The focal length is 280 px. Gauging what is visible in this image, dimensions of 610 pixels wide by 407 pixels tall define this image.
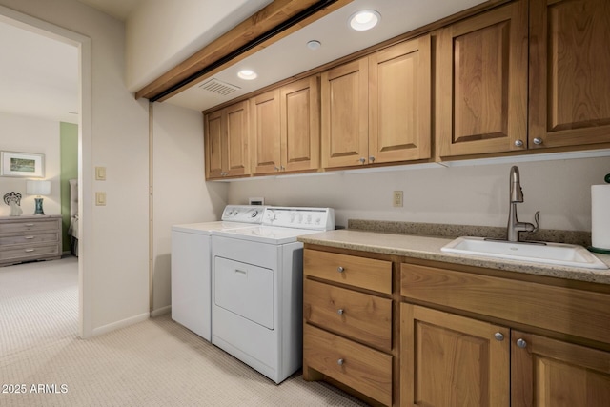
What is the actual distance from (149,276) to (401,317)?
92.5 inches

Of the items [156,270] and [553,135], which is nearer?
[553,135]

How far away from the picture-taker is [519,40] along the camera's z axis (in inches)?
49.7

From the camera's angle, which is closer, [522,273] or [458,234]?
[522,273]

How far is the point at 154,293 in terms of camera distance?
2.69 metres

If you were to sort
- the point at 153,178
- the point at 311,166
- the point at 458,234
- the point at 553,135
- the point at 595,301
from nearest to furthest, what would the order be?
the point at 595,301
the point at 553,135
the point at 458,234
the point at 311,166
the point at 153,178

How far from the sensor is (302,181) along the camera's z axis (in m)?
2.52

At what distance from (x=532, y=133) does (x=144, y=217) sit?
290 cm

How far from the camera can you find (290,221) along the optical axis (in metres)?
2.31

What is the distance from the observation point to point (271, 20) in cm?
145

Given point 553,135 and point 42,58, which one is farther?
point 42,58

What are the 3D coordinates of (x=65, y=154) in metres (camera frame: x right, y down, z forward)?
(-4.62, -0.94, 5.37)

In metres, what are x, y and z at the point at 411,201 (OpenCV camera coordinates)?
(0.73, -0.01, 1.90)

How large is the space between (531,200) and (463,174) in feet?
1.17

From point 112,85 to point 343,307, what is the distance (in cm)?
257

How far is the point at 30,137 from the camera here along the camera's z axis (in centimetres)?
498

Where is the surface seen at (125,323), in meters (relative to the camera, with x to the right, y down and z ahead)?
(-1.59, 1.06, 2.46)

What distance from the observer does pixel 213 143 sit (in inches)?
115

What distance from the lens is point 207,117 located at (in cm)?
301

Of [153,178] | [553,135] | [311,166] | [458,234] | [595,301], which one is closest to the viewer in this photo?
[595,301]

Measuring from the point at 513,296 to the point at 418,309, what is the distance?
370 mm

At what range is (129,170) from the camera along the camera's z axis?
8.20 ft

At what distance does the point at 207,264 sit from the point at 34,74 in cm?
339
